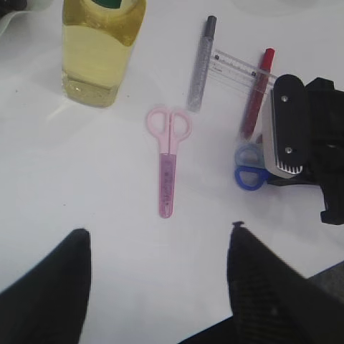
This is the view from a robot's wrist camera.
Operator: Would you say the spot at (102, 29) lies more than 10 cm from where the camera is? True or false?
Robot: True
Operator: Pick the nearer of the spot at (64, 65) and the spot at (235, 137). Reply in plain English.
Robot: The spot at (64, 65) is closer.
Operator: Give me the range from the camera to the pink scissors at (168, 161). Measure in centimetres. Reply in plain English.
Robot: Approximately 38.4 cm.
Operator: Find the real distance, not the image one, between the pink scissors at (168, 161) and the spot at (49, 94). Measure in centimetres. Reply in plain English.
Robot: The distance is about 14.4 cm.
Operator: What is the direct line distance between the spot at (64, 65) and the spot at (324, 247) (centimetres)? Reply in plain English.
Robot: They're about 34.5 cm apart.
